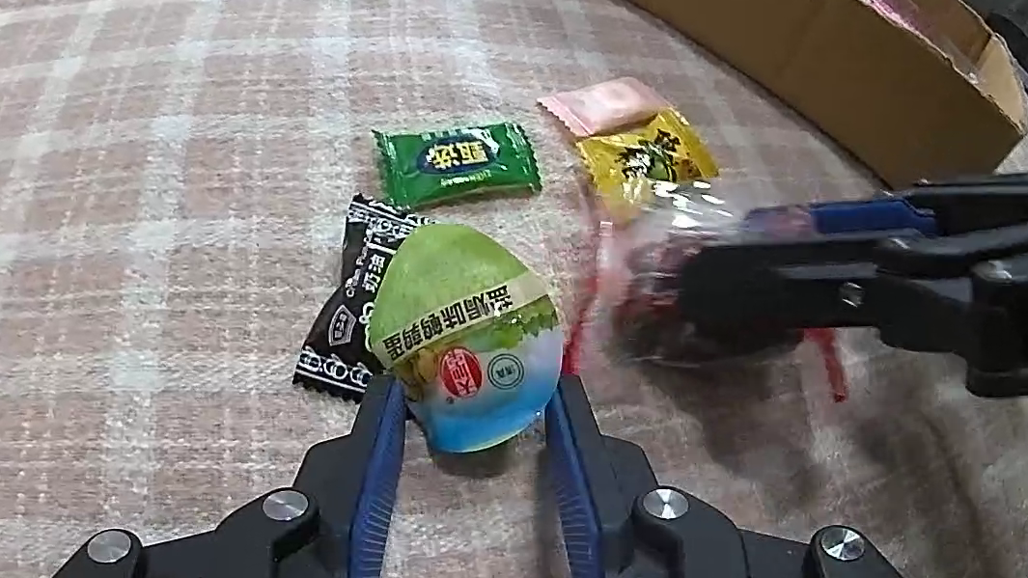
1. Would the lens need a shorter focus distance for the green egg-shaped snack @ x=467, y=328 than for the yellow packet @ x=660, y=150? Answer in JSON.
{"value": "yes"}
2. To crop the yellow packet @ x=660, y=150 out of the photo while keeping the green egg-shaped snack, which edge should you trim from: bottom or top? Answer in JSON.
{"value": "top"}
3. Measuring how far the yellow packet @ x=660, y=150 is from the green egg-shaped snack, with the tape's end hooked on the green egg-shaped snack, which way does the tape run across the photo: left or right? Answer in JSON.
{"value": "right"}
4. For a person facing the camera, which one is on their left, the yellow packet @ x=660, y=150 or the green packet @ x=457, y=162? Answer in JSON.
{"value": "the yellow packet"}
